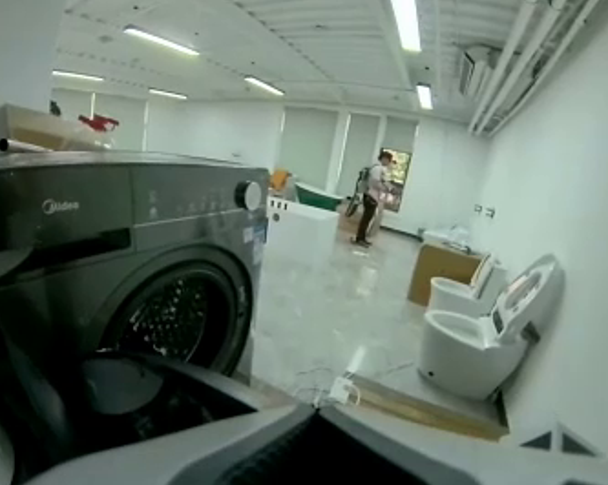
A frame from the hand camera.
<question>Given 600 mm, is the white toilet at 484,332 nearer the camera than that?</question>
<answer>No</answer>
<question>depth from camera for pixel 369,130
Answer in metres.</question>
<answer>5.311</answer>
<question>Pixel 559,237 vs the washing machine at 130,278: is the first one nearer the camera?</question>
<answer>No</answer>
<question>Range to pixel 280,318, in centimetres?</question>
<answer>210.6</answer>
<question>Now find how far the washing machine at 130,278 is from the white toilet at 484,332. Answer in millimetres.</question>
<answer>1827</answer>
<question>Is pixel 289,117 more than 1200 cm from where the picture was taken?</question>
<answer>No</answer>
